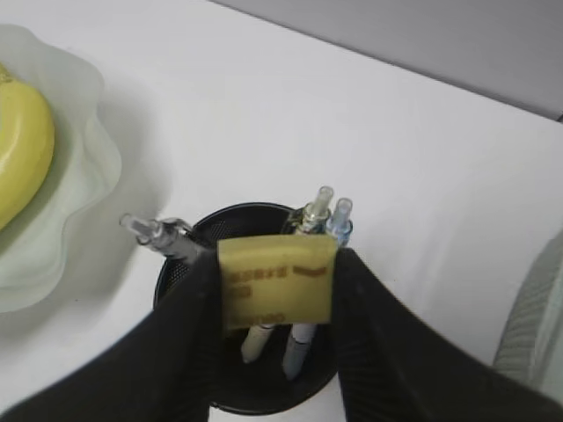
Pick the farther one: point [54, 392] or point [329, 165]. -> point [329, 165]
Let me know the depth of point [124, 207]. Round it. Say it as you would aloud. -> twenty-nine centimetres
What's the depth of point [410, 169] in this frame? Round it. Say it as you would aloud. -> twenty-nine centimetres
what's the real distance point [329, 165] to point [493, 261]
Round it. Say it as you would aloud. -> twelve centimetres
